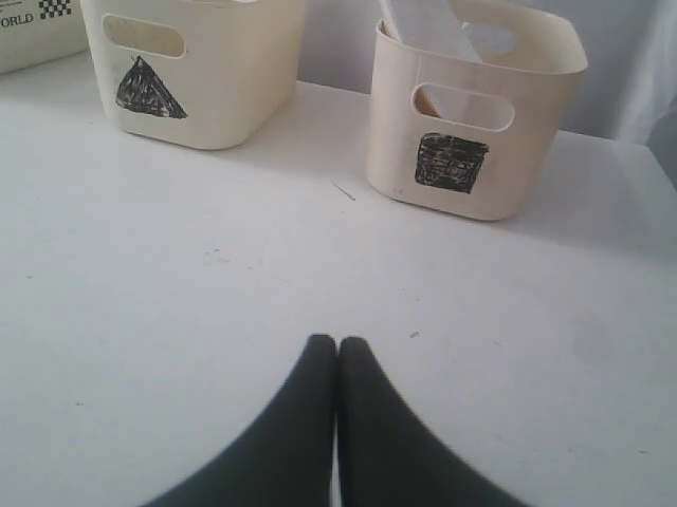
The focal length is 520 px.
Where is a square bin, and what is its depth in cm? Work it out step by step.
Pixel: (529, 138)
Edges: (372, 81), (558, 127)
Span in pixels = sqrt((558 - 372)**2 + (127 - 81)**2) = 192 px
Actual span ~ 15.0 cm
Distance from the camera = focal length * actual span / span in pixels = 520 * 15.0 / 192 = 40.6 cm
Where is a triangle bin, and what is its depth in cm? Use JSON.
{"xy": [234, 74], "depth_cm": 49.2}
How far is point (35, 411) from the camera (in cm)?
27.8
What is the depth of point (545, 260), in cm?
44.1
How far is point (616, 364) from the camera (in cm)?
35.1
